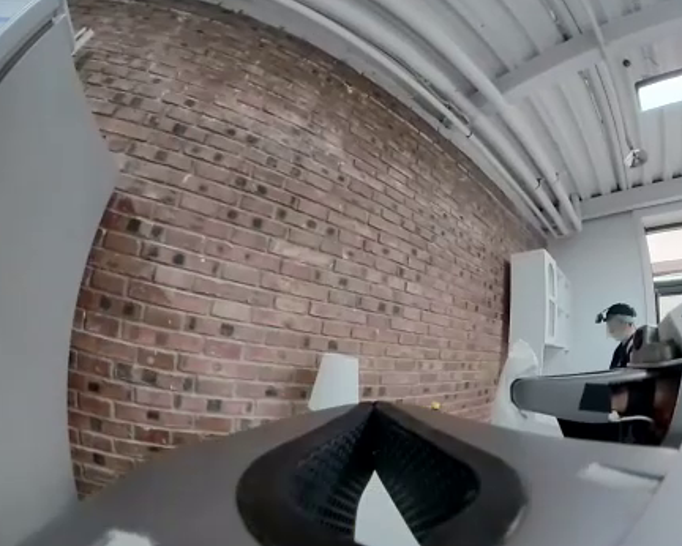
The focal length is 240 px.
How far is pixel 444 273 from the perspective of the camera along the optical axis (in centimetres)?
120.7

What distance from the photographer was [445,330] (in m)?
1.162

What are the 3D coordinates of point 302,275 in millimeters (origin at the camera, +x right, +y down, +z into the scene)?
(-137, 8, 834)

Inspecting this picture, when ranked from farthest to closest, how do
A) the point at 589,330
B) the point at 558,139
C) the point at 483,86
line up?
the point at 589,330 > the point at 558,139 > the point at 483,86

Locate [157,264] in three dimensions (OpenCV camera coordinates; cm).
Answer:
(-54.3, -3.1, 62.2)

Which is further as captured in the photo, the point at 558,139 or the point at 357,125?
the point at 558,139

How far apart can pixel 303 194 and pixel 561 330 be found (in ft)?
7.329

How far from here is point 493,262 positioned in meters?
1.516

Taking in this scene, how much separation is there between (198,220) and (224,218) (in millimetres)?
84

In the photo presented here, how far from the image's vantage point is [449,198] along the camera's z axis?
1.329 m

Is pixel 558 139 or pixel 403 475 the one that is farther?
pixel 558 139

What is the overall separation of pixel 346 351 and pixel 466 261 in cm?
96.4

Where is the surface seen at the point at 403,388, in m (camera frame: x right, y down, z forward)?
(0.275, 0.533, 0.976)

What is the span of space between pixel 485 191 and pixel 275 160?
1596 mm

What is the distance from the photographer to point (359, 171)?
1.016 m

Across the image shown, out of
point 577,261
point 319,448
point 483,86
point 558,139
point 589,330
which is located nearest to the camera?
point 319,448

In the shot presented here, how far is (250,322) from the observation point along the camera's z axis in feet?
2.398

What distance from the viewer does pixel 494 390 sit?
136.0cm

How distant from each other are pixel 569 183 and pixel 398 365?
2.836 m

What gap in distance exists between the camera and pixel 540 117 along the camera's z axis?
1.306 metres

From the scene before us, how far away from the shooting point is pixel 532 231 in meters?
2.130

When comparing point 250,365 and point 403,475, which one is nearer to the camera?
point 403,475

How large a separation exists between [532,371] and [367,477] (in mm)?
153
